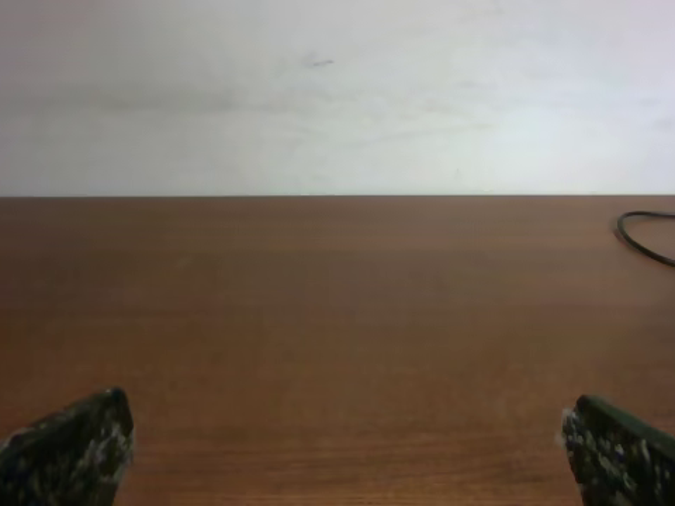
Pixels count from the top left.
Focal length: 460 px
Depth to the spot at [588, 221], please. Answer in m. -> 0.549
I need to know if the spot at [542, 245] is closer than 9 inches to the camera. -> No
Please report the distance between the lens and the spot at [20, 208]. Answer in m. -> 0.622
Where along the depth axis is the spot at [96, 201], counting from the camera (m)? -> 0.634
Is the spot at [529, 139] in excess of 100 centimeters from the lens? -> No
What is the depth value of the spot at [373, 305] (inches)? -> 16.3
